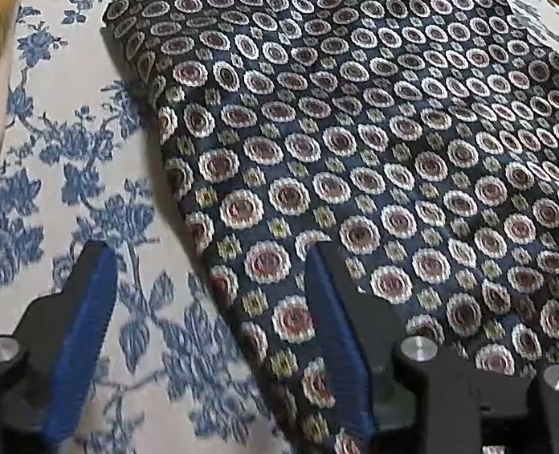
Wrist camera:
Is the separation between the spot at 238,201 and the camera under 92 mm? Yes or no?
no
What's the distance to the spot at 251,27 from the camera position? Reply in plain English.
I'd estimate 258 mm.
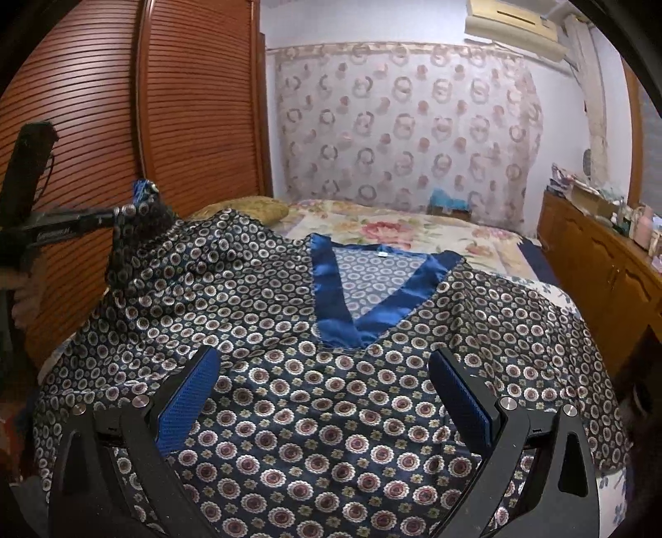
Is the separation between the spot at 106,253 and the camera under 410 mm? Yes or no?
no
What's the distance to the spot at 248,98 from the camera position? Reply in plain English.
I'd estimate 1044 mm.
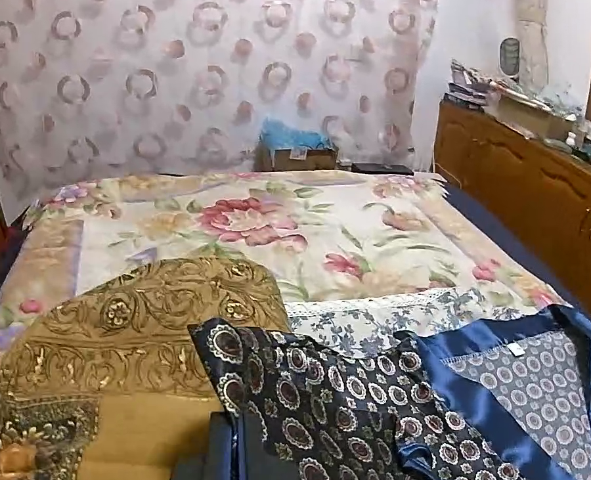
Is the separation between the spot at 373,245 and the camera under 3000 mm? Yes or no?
yes
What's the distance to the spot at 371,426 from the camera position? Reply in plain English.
I'd estimate 207 mm.
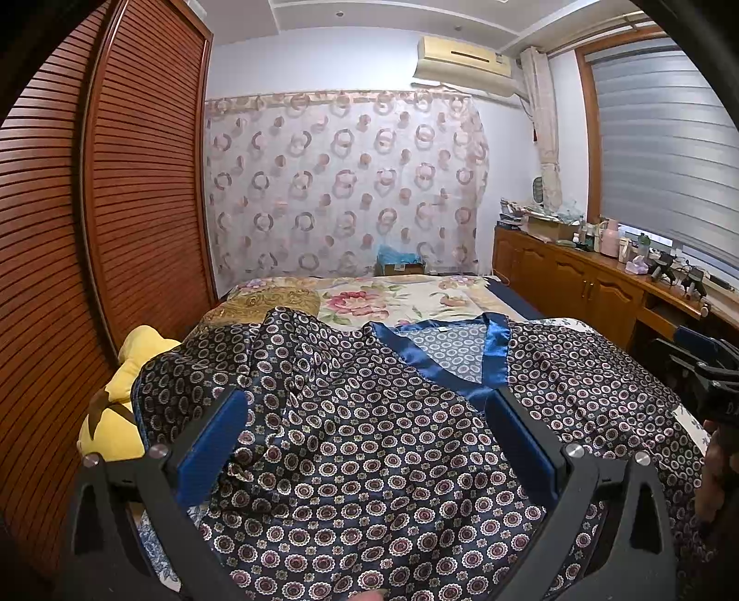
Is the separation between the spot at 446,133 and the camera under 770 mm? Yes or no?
no
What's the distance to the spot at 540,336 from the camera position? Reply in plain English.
I'd estimate 413 mm.
